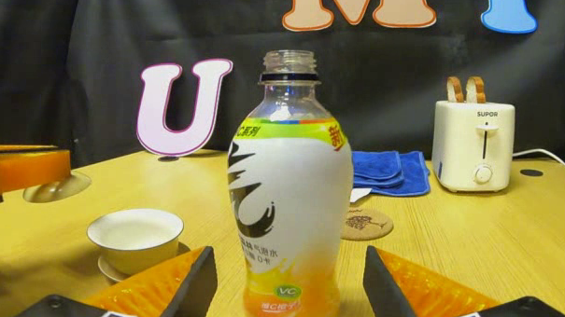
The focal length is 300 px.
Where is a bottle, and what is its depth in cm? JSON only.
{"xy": [289, 147], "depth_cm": 13.2}
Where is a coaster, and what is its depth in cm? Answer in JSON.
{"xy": [367, 225], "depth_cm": 36.0}
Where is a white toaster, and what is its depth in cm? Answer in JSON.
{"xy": [475, 122], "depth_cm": 41.6}
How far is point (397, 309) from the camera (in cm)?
9.0
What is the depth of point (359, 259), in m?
0.282
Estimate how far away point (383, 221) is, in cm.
36.7
